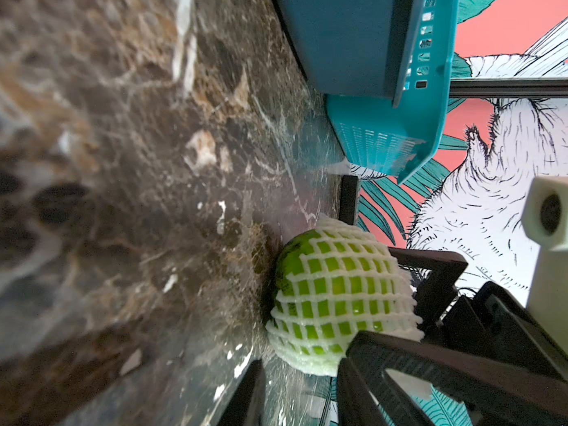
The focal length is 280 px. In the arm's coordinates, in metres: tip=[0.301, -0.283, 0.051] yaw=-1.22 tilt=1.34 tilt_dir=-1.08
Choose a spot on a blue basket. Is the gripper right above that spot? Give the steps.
Blue basket: at (389, 134)
Where the gripper would land: (205, 353)
Offset right in the image ≈ 0.216 m
Offset up in the image ≈ 0.063 m
Image right, in the arm's axes = (cos(yaw), sin(yaw)) = (cos(-1.22), sin(-1.22)) = (0.344, -0.939)
Image up, in the arm's axes = (-sin(yaw), cos(yaw)) = (0.939, 0.344)
Move = offset right · image right + offset up · image up = 0.216 · (0.344, -0.939) + 0.063 · (0.939, 0.344) = (0.133, -0.181) m
New position = tip + move = (0.301, -0.283) + (0.133, -0.181) = (0.434, -0.464) m
Length of the move = √(0.133² + (-0.181)²) = 0.225 m
Lined up (within 0.02 m)? 0.225 ≥ 0.02, so no
